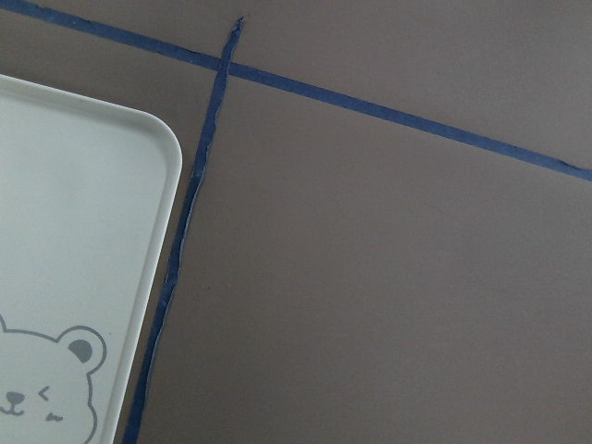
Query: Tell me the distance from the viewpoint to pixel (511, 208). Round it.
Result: I'd estimate 36 centimeters.
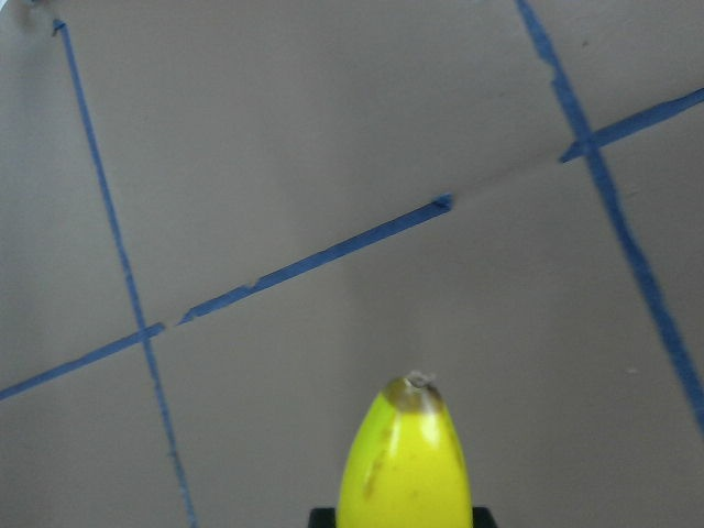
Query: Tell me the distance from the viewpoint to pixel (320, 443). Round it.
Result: I'd estimate 38 centimeters.
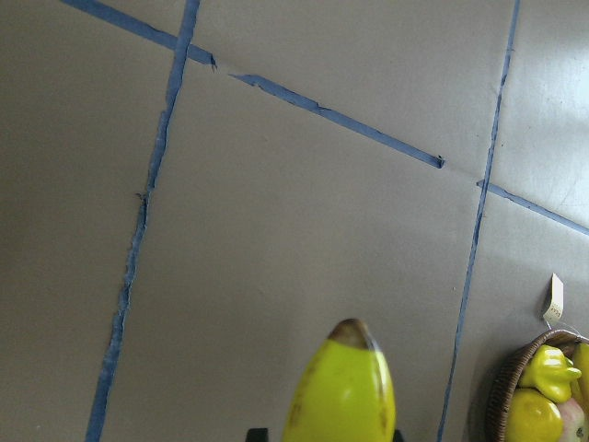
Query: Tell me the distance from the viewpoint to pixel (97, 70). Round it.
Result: I'd estimate 27 centimeters.
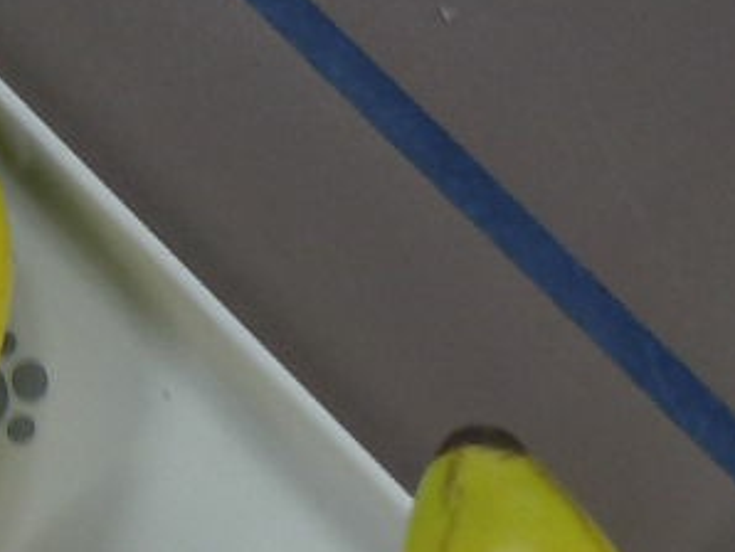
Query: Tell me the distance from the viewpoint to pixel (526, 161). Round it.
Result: I'd estimate 23 centimeters.
